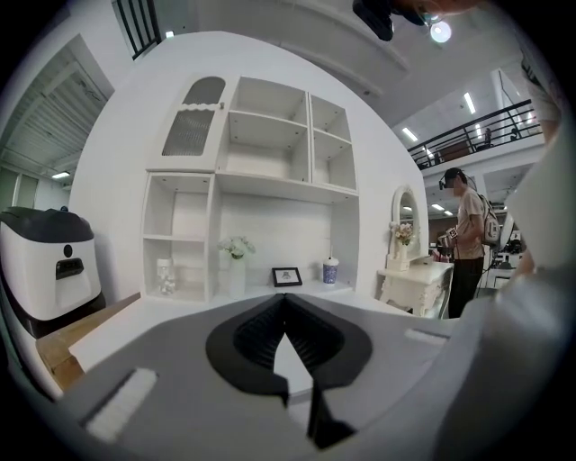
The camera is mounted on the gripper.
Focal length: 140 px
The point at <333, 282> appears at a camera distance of 69 centimeters.
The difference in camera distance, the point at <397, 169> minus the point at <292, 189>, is 58 centimeters.
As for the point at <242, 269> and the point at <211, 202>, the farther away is the point at <242, 269>.
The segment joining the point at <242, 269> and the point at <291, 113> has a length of 104 centimeters.
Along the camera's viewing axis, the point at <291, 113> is 80 centimeters out.
